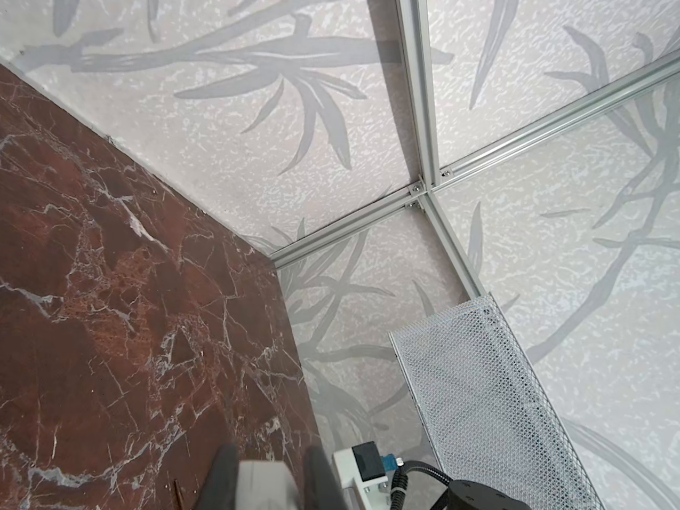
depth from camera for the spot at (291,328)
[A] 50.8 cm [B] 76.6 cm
[B]

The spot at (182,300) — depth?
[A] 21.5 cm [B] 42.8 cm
[B]

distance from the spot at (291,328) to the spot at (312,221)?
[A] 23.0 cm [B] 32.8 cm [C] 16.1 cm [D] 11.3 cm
[A]

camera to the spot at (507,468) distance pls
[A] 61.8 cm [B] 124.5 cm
[A]

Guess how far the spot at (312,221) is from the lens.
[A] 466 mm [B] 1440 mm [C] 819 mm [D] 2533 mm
[C]

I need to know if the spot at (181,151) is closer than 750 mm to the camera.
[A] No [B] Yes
[B]

